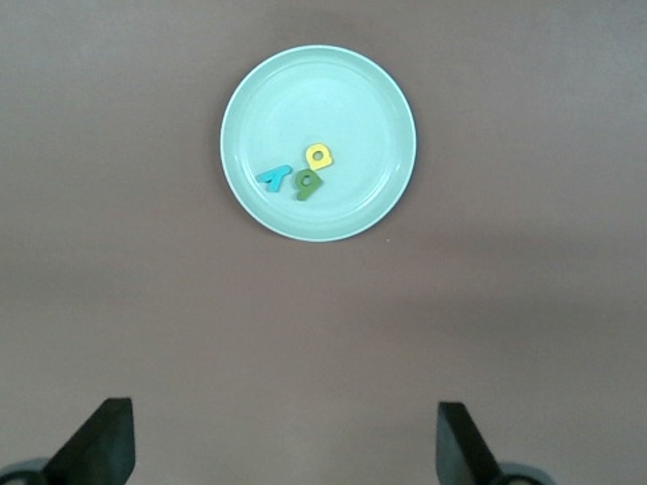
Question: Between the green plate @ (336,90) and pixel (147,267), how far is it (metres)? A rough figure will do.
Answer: 0.28 m

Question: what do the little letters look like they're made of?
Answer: they look like foam or plastic, though it's hard to be certain from here.

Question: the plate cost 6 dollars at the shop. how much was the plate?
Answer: 6 dollars

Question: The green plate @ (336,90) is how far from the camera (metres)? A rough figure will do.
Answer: 0.53 m

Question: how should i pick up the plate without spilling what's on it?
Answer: grip the rim and keep it level

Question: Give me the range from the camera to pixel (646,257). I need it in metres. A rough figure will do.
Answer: 0.58 m

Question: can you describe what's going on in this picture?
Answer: a round, pale turquoise plate sits on a plain brownish-grey surface with three small colourful letter shapes on it, one yellow, one blue and one green. two dark gripper fingers poke in at the bottom corners, and the rest of the surface is mostly empty.

